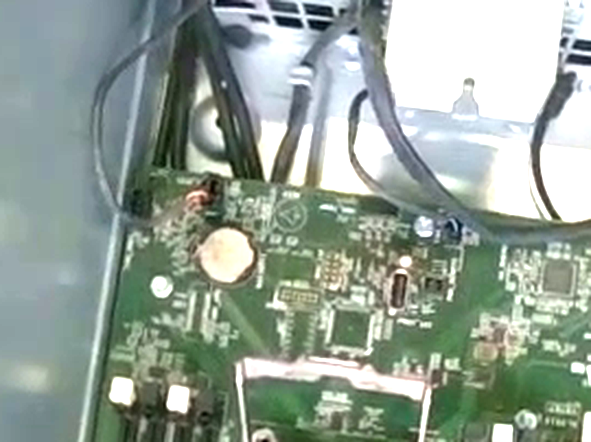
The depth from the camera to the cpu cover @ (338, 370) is 31.7 cm.
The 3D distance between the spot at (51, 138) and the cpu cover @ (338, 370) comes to 12.6 cm.
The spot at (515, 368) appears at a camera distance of 30.9 cm.
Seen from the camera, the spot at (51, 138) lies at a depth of 27.3 cm.
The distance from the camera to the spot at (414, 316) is 31.8 cm.
